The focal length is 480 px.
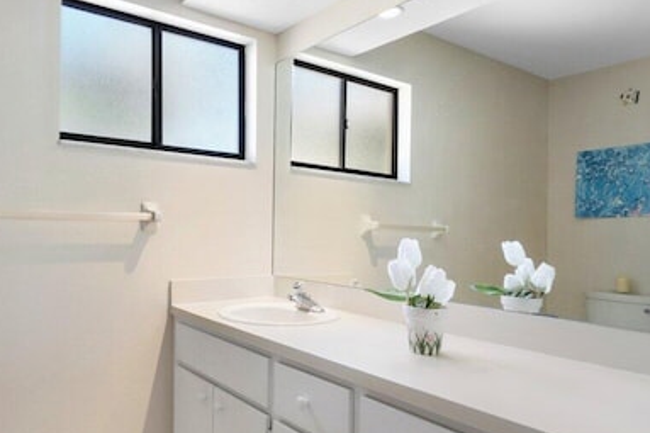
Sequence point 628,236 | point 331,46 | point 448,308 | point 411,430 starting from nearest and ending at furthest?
point 411,430 → point 628,236 → point 448,308 → point 331,46

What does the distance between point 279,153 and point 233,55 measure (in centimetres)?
55

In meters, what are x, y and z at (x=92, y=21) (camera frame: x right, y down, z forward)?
(-0.99, -0.83, 1.91)

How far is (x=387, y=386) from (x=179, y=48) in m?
1.78

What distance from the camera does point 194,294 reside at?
207 cm

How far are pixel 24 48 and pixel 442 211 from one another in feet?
5.39

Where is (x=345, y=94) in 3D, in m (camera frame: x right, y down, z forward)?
(0.08, -0.55, 2.16)

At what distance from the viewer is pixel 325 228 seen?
2.19 metres

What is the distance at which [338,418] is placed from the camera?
123cm

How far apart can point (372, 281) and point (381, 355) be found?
2.22 ft

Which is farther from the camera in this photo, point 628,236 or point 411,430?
point 628,236

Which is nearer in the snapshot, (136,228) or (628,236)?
(628,236)

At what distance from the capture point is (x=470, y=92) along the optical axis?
1.69 metres

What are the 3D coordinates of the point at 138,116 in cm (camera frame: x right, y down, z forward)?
(-84, -45, 203)

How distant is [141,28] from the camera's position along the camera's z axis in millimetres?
2042

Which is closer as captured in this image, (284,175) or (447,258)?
(447,258)

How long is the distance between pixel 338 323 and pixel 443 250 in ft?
1.50

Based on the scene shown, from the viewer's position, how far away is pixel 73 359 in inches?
69.0

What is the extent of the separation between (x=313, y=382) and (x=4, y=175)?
132 cm

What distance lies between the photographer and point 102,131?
1.93 m

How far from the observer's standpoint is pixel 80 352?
177cm

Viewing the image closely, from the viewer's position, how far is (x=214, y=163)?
2.16m

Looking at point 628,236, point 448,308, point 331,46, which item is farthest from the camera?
point 331,46
